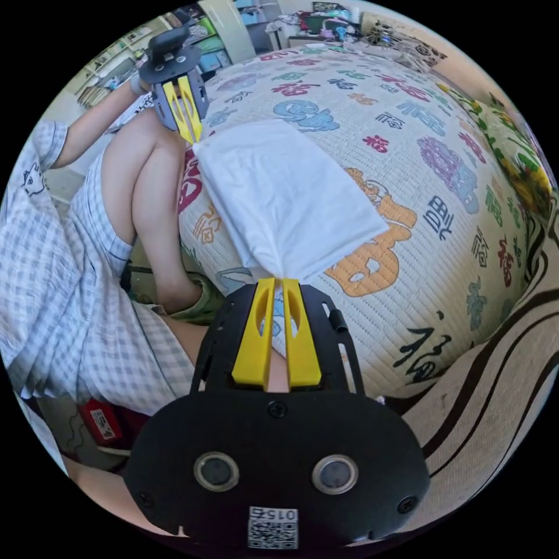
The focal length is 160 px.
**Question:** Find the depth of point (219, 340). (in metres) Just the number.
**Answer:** 0.073

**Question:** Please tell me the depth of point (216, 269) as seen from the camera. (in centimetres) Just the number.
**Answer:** 25.1

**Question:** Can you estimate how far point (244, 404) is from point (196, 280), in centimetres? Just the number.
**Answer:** 36.2

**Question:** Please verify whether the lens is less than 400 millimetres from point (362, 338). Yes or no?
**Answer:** Yes

